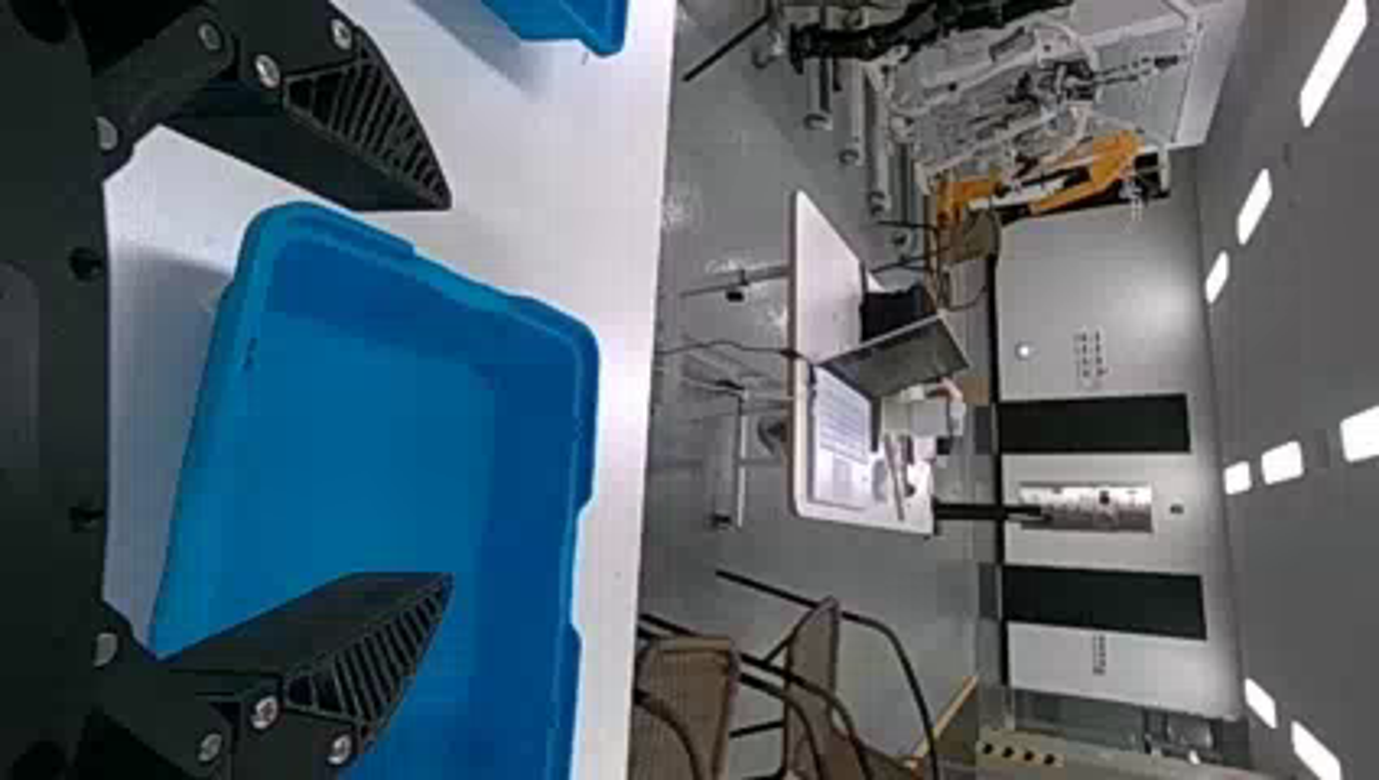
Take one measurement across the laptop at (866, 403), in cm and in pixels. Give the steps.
Actual span ~ 34.5 cm
Edge pixels: (810, 485), (925, 319)
Apparent span = sqrt((925 - 810)**2 + (485 - 319)**2) = 202 px
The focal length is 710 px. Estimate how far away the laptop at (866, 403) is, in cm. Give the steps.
Distance from the camera = focal length * actual span / apparent span = 710 * 34.5 / 202 = 121.3 cm
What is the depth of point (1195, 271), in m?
6.594
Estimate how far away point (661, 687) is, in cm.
131.2
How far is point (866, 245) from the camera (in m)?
4.343
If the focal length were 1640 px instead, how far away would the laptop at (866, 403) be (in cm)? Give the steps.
Distance from the camera = focal length * actual span / apparent span = 1640 * 34.5 / 202 = 280.1 cm
